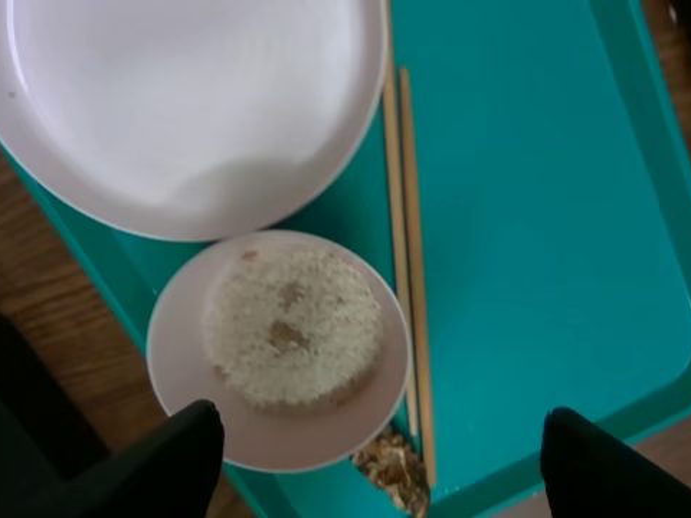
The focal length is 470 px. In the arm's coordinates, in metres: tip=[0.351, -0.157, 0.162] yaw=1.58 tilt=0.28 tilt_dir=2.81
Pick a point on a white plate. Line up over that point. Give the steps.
White plate: pixel (179, 110)
Spot straight below the gripper: (355, 271)
Offset right in the image ~ -0.085 m
Offset up in the image ~ 0.079 m
Image right, in the arm's axes = (cos(yaw), sin(yaw)) = (cos(1.58), sin(1.58)) = (-0.009, 1.000)
Image up, in the arm's axes = (-sin(yaw), cos(yaw)) = (-1.000, -0.009)
Move = offset right * image right + offset up * image up = -0.085 * (-0.009, 1.000) + 0.079 * (-1.000, -0.009) = (-0.078, -0.086) m
Target = tip + move = (0.351, -0.157) + (-0.078, -0.086) = (0.273, -0.243) m
Length of the move = sqrt((-0.078)**2 + (-0.086)**2) = 0.116 m
Lined up already (within 0.02 m)? 0.116 >= 0.02, so no
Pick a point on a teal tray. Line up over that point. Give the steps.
Teal tray: pixel (582, 315)
Spot straight below the gripper: (355, 271)
Offset right in the image ~ 0.135 m
Offset up in the image ~ -0.032 m
Image right, in the arm's axes = (cos(yaw), sin(yaw)) = (cos(1.58), sin(1.58)) = (-0.009, 1.000)
Image up, in the arm's axes = (-sin(yaw), cos(yaw)) = (-1.000, -0.009)
Move = offset right * image right + offset up * image up = 0.135 * (-0.009, 1.000) + (-0.032) * (-1.000, -0.009) = (0.031, 0.135) m
Target = tip + move = (0.351, -0.157) + (0.031, 0.135) = (0.382, -0.022) m
Length of the move = sqrt(0.031**2 + 0.135**2) = 0.139 m
Lined up already (within 0.02 m)? 0.139 >= 0.02, so no
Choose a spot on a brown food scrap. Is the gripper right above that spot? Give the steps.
Brown food scrap: pixel (387, 461)
Spot straight below the gripper: (355, 271)
Offset right in the image ~ 0.019 m
Offset up in the image ~ -0.112 m
Image right, in the arm's axes = (cos(yaw), sin(yaw)) = (cos(1.58), sin(1.58)) = (-0.009, 1.000)
Image up, in the arm's axes = (-sin(yaw), cos(yaw)) = (-1.000, -0.009)
Move = offset right * image right + offset up * image up = 0.019 * (-0.009, 1.000) + (-0.112) * (-1.000, -0.009) = (0.112, 0.020) m
Target = tip + move = (0.351, -0.157) + (0.112, 0.020) = (0.463, -0.137) m
Length of the move = sqrt(0.112**2 + 0.020**2) = 0.114 m
Lined up (within 0.02 m)? 0.114 >= 0.02, so no
